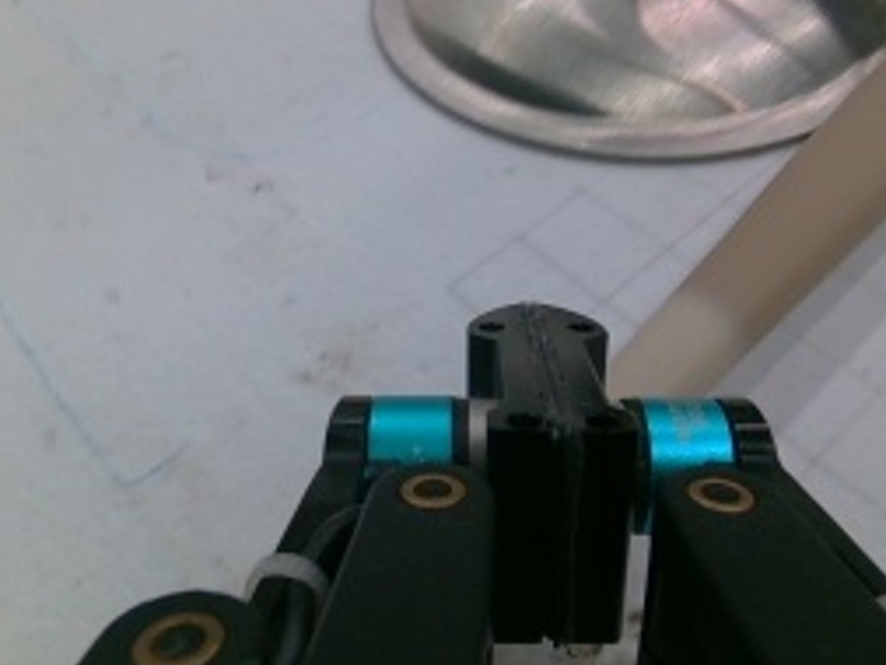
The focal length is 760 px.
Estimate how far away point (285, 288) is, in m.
0.16
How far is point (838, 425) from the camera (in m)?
0.13
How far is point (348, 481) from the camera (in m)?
0.07
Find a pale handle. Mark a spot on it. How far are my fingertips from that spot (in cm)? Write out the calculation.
Where the fingertips would meet: pixel (520, 386), depth: about 11.4 cm
Pale handle: pixel (817, 197), depth: about 14.5 cm
Ahead = object depth - fingertip depth = 14.5 - 11.4 = 3.1 cm
Right of the fingertips: about 5.9 cm
Down from the fingertips: about -3.4 cm
Distance = sqrt(ahead^2 + right^2 + down^2) = sqrt(3.1^2 + 5.9^2 + (-3.4)^2) = 7.5 cm
